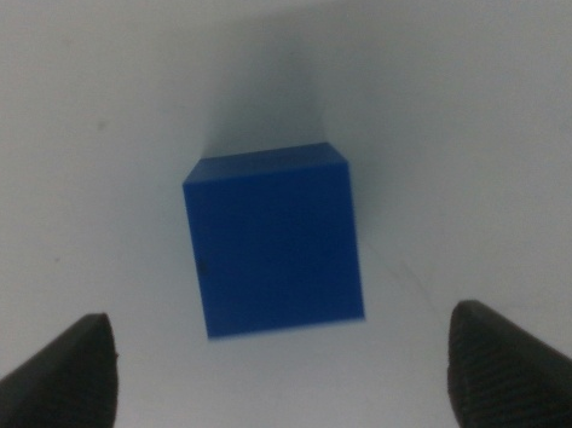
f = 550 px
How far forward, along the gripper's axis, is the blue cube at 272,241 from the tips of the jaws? 1.9 inches.
